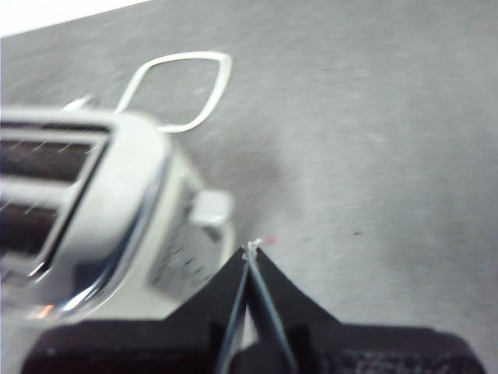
Question: Sideways distance, fingertips to the button near (x=211, y=208) in centimetres?
Answer: left: 3.2

Question: The button near (x=211, y=208) is how far from the camera in centimetres?
Answer: 25.9

